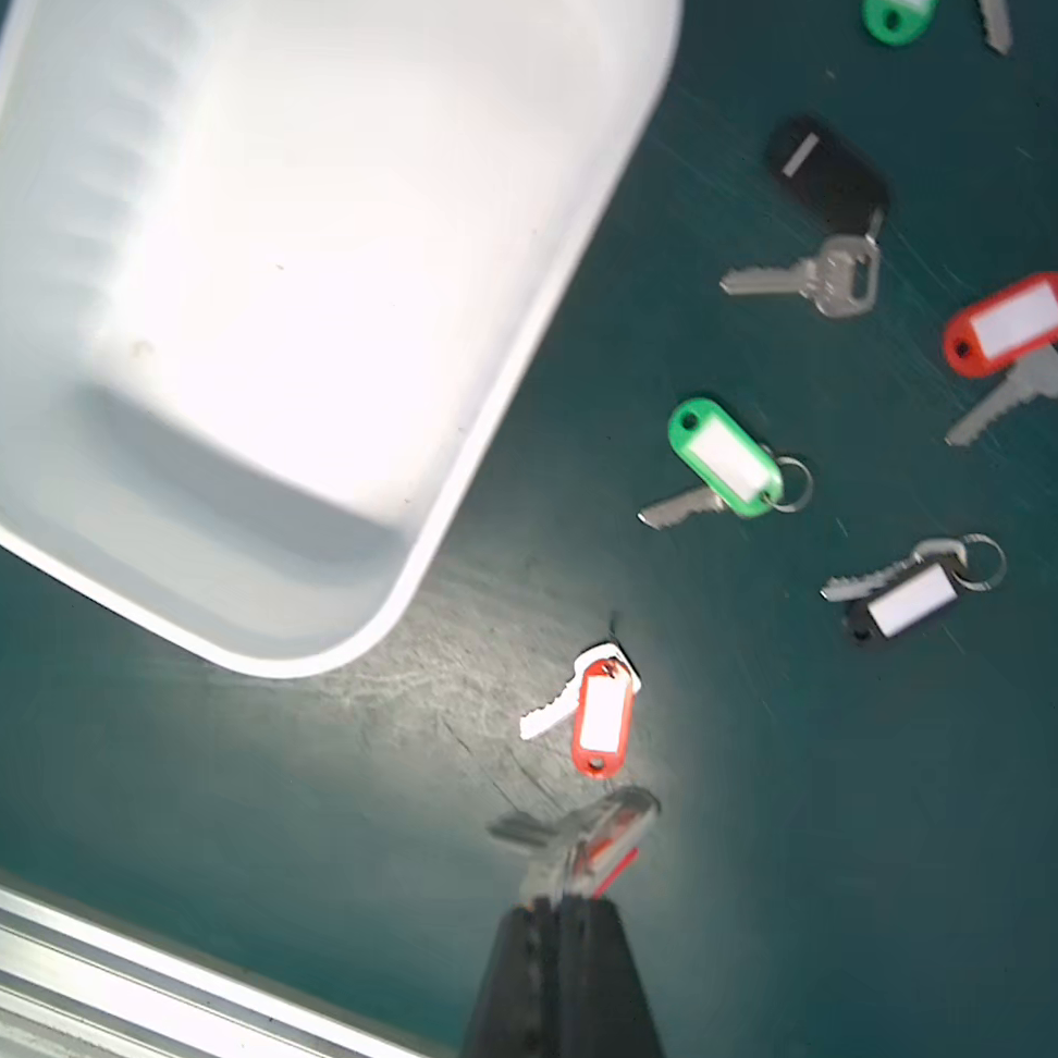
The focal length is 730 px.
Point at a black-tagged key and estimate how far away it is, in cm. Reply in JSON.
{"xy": [828, 179], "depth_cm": 25.3}
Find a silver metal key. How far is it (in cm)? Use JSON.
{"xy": [1040, 378], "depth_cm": 26.5}
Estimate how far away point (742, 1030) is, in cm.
32.4
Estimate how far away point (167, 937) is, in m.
0.329
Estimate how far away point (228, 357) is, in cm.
27.2
